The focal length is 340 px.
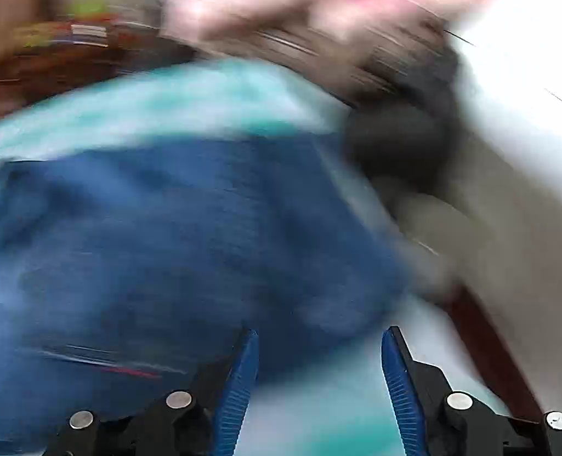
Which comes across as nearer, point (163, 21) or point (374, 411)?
point (374, 411)

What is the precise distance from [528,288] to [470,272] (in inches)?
9.29

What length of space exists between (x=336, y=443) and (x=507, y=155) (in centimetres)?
87.3

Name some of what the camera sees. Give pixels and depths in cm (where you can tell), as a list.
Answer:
- pants (128, 263)
- checked cloth (336, 432): 15.0 cm

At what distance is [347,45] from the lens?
71.0cm

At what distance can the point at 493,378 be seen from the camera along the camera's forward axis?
0.748 meters

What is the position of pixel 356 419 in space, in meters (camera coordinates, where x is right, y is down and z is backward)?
(0.038, 0.100, -0.154)

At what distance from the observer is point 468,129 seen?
859 millimetres

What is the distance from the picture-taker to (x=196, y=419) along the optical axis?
0.233 feet

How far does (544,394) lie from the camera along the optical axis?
648 millimetres

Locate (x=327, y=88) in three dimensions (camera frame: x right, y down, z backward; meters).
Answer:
(0.101, -0.333, -0.754)

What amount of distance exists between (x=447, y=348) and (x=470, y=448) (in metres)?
0.149

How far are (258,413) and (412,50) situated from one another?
0.857 meters

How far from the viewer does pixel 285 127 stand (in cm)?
36.0

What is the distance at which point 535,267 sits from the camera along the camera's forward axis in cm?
69.1

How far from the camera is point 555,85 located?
53.5 cm

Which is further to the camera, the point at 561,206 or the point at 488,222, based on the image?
the point at 488,222

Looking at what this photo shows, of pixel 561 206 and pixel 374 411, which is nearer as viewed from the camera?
pixel 374 411
